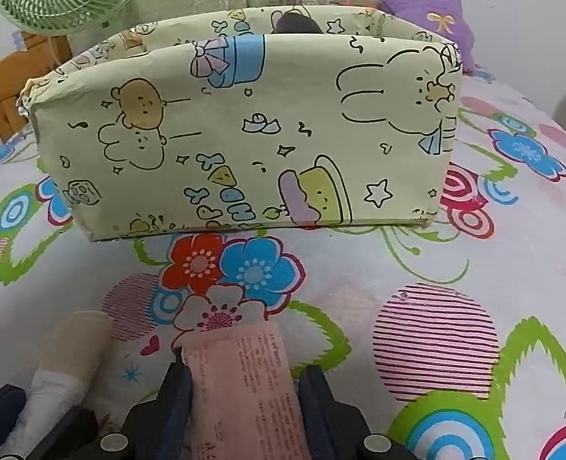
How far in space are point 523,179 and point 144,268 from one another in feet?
0.878

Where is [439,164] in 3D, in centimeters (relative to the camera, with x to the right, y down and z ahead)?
(7.4, -3.3, 15.7)

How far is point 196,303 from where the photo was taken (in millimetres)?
154

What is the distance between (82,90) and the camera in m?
0.124

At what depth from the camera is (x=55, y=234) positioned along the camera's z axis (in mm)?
200

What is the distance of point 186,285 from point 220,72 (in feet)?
0.315

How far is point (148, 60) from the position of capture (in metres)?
0.121

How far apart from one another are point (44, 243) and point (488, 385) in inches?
9.97

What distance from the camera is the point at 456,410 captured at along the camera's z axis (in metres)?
0.110

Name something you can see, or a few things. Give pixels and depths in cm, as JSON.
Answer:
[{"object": "pale green cartoon-print fabric box", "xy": [248, 141], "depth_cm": 15.0}, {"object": "flat pink printed packet", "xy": [257, 445], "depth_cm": 9.7}]

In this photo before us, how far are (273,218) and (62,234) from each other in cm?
13.8

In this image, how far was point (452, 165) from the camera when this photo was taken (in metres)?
0.236

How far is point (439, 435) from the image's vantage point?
0.339ft

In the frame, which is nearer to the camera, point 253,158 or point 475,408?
point 475,408

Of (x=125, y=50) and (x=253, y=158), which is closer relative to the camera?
(x=253, y=158)

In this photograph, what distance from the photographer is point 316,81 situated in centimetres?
13.2

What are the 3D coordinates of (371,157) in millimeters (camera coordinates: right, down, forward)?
(40, -33, 157)

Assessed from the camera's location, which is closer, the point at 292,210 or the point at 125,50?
the point at 292,210
